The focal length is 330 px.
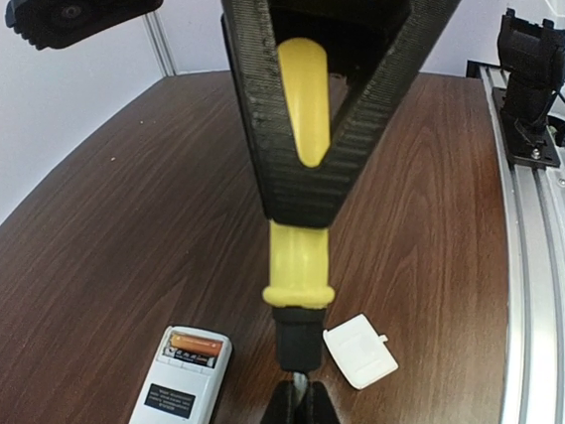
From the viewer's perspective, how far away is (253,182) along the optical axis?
0.37 meters

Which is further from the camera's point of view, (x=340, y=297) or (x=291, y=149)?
(x=340, y=297)

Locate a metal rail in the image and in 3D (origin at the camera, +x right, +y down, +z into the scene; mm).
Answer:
(546, 272), at (220, 49, 215)

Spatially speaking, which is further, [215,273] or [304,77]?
[215,273]

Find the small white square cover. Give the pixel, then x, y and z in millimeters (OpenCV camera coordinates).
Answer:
[360,351], at (53, 95, 210)

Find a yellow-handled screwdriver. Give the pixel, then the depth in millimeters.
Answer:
[298, 261], 83 millimeters

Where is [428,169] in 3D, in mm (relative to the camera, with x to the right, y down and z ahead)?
(156, -47, 333)

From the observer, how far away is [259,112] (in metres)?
0.07

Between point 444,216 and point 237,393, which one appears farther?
point 444,216

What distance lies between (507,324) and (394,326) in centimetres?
8.8

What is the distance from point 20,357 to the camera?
9.82 inches

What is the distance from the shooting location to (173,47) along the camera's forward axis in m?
0.73

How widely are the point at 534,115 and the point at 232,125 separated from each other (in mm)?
414

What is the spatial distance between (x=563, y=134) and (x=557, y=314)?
0.29 metres

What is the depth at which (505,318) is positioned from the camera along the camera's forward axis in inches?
7.91

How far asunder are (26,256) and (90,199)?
125mm

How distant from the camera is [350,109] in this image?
7.5 centimetres

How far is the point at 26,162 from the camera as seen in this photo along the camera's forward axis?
494 mm

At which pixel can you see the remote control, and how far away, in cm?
(174, 391), 19.6 cm

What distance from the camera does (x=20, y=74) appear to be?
458mm

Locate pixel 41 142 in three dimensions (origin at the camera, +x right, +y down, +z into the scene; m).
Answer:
(-0.462, -0.135, 0.518)
